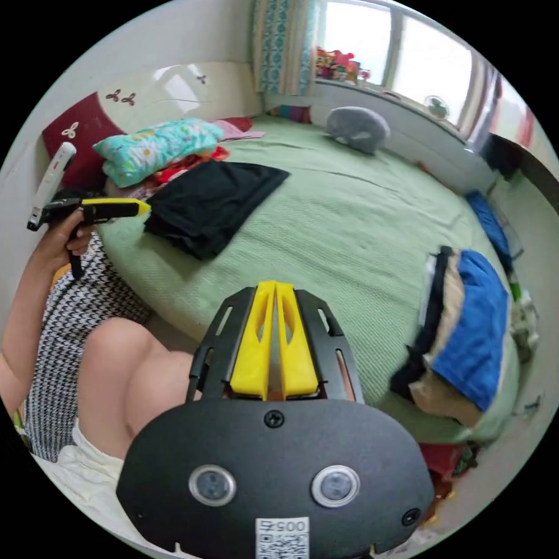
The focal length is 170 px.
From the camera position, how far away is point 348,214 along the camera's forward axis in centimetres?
49.3

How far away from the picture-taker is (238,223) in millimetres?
417

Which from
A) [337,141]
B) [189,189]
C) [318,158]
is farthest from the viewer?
[337,141]

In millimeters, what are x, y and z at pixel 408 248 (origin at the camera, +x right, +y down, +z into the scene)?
(389, -98, 430)

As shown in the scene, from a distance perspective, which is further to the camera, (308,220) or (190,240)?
(308,220)

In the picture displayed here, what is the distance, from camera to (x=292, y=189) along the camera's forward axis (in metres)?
0.54

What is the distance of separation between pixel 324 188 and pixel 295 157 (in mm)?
319

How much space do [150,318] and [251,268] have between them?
33.51 inches

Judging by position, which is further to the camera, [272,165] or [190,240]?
[272,165]

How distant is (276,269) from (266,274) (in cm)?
2.7

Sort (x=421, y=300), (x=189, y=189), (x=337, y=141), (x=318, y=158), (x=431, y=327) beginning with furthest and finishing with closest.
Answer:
(x=337, y=141)
(x=318, y=158)
(x=189, y=189)
(x=421, y=300)
(x=431, y=327)

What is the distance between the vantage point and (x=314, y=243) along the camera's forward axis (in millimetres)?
427

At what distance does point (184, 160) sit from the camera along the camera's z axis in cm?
59.7

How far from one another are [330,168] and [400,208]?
355 mm

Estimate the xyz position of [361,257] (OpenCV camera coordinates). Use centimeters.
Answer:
(21.2, -5.9, 41.2)

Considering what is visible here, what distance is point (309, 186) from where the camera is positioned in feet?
1.82

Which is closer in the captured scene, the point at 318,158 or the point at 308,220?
the point at 308,220

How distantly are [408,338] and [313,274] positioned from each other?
10.41 inches

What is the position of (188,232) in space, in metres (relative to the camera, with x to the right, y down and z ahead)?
(-0.223, -0.117, 0.382)

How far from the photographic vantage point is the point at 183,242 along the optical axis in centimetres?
37.0

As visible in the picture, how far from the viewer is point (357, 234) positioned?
452 mm

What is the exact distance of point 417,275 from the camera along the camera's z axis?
37.8 cm

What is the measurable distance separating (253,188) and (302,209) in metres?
0.16
